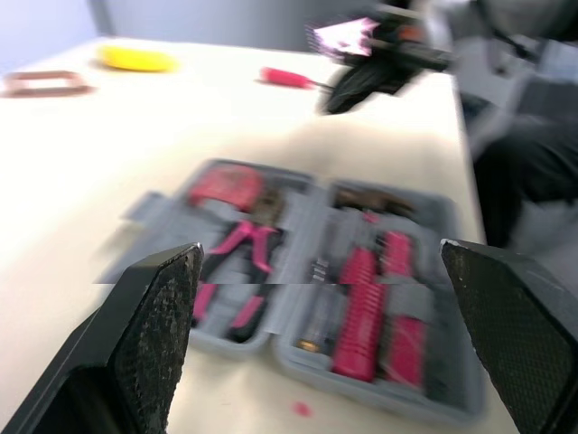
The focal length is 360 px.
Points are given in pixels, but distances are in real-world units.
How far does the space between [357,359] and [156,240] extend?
17.8 centimetres

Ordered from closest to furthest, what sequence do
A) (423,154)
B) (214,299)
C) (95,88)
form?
1. (214,299)
2. (423,154)
3. (95,88)

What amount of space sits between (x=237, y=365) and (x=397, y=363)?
9.5cm

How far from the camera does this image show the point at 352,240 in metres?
0.284

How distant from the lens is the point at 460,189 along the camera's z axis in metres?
0.368

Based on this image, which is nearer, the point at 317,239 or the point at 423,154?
the point at 317,239

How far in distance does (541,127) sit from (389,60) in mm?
772

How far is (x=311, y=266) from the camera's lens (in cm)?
26.1

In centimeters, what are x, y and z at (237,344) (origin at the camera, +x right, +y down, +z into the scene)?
(-3.2, 7.6, 21.5)

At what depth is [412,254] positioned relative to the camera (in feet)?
0.901

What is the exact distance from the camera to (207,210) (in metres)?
0.311

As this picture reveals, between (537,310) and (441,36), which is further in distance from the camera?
(441,36)

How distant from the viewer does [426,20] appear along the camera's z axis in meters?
0.279

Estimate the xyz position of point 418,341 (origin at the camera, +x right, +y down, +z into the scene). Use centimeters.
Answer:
(7.8, 7.5, 21.7)

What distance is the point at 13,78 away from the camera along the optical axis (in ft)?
1.875

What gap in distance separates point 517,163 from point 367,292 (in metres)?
0.805

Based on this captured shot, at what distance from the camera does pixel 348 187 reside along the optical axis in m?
0.333

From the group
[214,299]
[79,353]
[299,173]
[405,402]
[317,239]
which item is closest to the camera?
[79,353]

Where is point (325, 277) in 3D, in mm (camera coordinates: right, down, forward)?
(26, 42, 259)

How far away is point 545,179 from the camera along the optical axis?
823 mm

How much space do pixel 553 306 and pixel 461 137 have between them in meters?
0.447

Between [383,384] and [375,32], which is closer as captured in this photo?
[383,384]

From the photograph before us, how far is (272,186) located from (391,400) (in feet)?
0.677
